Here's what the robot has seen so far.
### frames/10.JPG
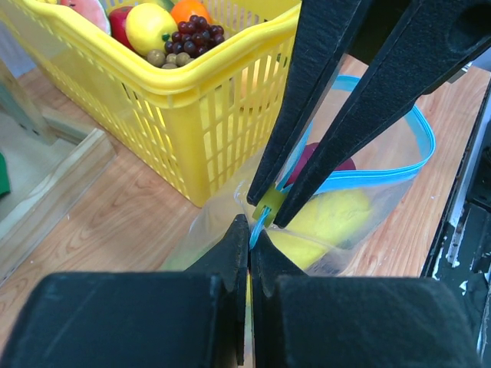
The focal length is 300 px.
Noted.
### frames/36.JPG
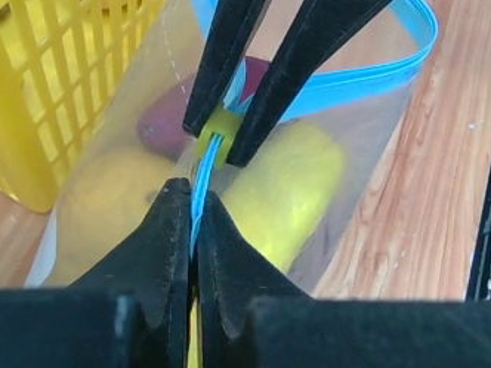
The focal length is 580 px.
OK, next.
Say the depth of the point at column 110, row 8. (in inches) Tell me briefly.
Maybe 11.3 inches.
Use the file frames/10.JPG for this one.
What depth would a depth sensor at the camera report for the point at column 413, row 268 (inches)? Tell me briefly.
Roughly 14.6 inches from the viewpoint.
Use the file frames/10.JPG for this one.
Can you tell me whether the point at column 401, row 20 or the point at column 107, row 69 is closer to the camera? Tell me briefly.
The point at column 401, row 20 is the nearer one.
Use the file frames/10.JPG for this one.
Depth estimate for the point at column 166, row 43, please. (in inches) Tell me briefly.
18.5 inches.
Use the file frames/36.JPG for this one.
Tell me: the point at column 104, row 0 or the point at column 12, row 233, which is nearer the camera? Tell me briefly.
Looks like the point at column 104, row 0.
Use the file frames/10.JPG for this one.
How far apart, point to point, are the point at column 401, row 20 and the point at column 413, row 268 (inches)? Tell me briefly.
About 14.6 inches.
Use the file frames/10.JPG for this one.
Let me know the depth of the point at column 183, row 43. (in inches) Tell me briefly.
18.3 inches.
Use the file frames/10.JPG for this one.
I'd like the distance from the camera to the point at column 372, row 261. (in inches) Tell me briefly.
About 14.6 inches.
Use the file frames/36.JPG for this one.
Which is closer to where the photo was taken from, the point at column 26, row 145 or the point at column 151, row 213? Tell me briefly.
The point at column 151, row 213, I think.
